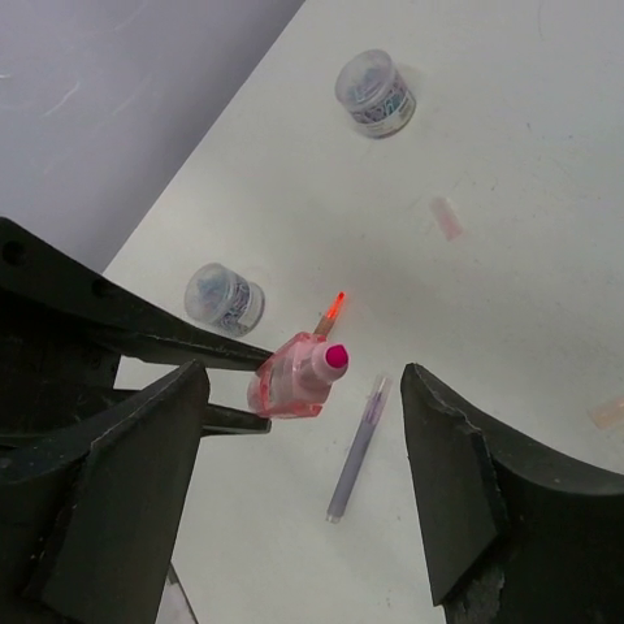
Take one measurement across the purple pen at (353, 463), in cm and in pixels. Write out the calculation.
Actual span ~ 12.0 cm
Endpoints: (332, 521), (386, 376)
Span in pixels = sqrt((386 - 332)**2 + (521 - 376)**2) = 155 px
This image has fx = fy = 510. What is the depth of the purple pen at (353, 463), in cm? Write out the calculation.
Depth = focal length * actual span / span in pixels = 510 * 12.0 / 155 = 39.5 cm
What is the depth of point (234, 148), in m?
0.621
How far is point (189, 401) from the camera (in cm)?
13.1
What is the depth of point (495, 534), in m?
0.070
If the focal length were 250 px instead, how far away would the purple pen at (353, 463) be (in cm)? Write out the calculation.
Depth = focal length * actual span / span in pixels = 250 * 12.0 / 155 = 19.4 cm
